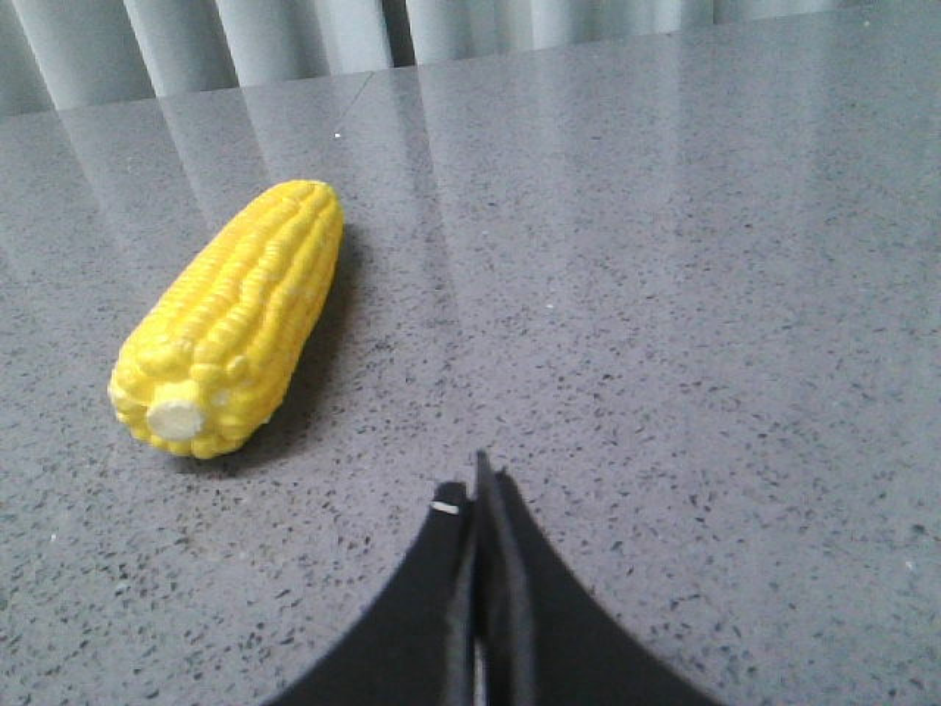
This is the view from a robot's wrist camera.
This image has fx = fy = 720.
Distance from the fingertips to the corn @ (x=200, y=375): 120 millimetres.
